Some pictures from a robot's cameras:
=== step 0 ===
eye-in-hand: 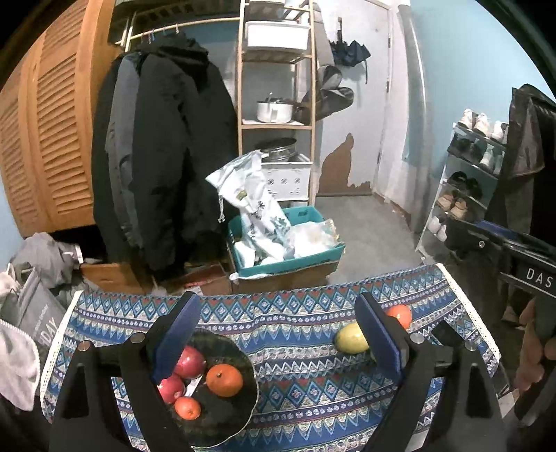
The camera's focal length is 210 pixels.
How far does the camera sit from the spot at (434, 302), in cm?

45.7

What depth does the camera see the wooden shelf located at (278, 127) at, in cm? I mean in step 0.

73.0

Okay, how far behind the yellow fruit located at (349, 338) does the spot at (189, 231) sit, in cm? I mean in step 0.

33.7

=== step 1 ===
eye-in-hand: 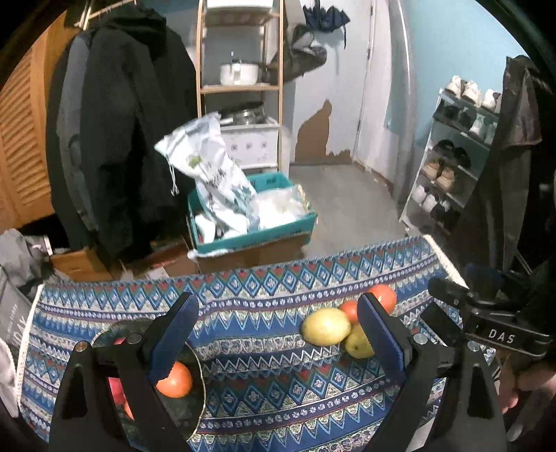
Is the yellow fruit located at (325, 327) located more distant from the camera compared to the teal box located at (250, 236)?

no

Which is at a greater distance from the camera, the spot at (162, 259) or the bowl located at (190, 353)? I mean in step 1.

spot at (162, 259)

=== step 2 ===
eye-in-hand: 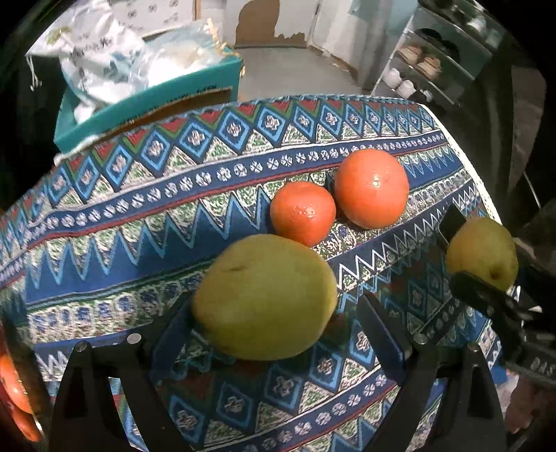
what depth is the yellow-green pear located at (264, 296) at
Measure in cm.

9.0

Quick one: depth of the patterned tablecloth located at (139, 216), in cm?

13.8

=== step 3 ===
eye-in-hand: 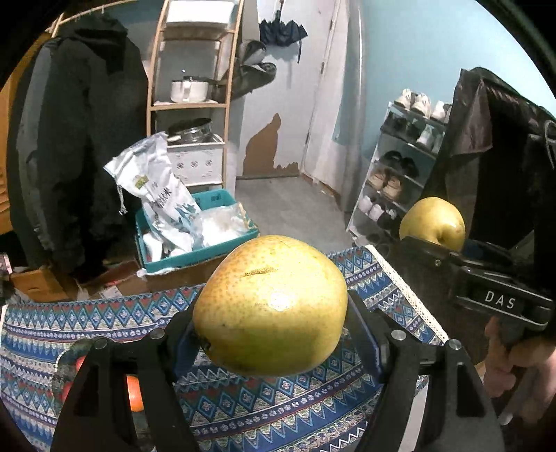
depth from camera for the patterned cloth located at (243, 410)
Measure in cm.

24.6

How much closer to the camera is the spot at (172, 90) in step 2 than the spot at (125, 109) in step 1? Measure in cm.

11.2

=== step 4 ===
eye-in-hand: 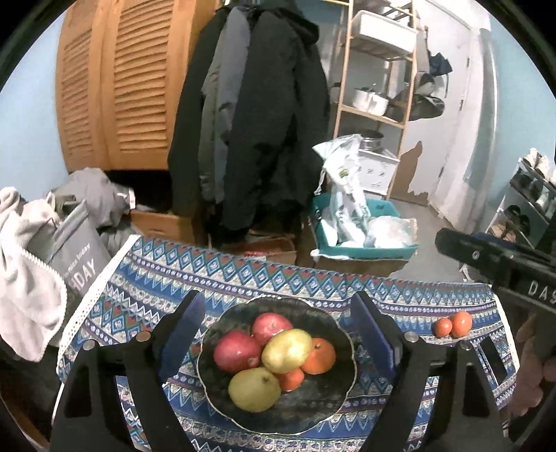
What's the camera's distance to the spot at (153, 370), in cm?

5.5

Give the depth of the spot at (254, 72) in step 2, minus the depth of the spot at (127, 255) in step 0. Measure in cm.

27.7

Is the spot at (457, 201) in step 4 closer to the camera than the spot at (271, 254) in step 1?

no

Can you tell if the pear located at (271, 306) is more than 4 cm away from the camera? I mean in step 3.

yes

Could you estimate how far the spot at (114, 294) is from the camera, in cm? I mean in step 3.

55.4

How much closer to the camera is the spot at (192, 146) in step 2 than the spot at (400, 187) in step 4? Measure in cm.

147.1

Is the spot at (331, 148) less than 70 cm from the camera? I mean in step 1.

no

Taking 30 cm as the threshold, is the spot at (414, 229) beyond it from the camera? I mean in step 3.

no

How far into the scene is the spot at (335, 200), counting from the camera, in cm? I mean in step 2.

18.2

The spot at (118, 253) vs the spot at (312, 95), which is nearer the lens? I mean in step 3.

spot at (118, 253)

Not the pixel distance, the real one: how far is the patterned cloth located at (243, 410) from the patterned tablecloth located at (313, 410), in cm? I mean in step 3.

11.5

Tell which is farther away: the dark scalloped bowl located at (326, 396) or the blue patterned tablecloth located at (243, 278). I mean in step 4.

blue patterned tablecloth

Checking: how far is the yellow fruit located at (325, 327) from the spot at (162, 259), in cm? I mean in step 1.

67.8

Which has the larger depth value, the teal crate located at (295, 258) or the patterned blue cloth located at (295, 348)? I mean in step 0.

teal crate

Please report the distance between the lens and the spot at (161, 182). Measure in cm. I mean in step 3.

56.1

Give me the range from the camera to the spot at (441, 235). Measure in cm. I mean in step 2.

18.8

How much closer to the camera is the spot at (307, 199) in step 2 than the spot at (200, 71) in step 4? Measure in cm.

30.1

